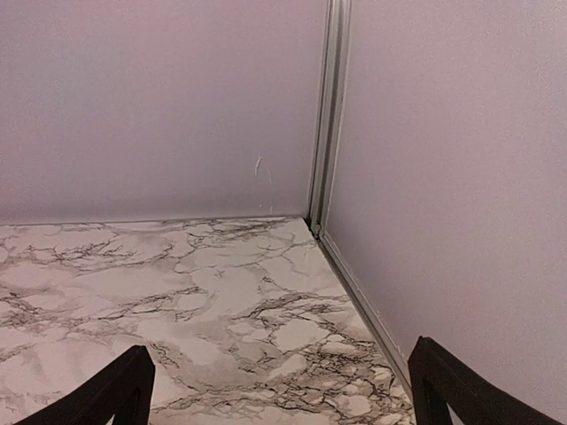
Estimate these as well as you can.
Question: Who is nearer to the camera, the point at (279,345) or the point at (537,171)?
Answer: point at (537,171)

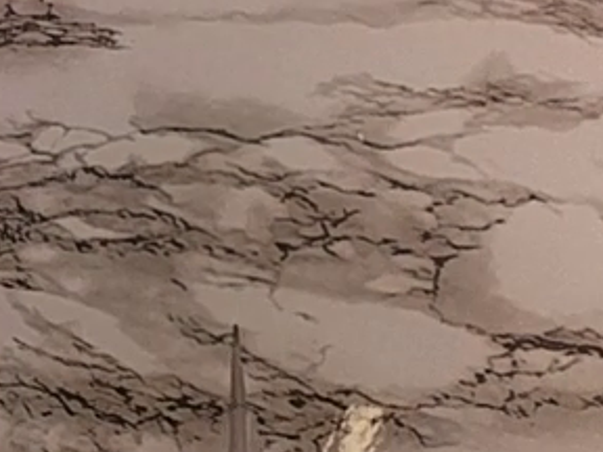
Question: Who is nearer to the camera, the point at (30,97) or the point at (130,283)?
Answer: point at (130,283)

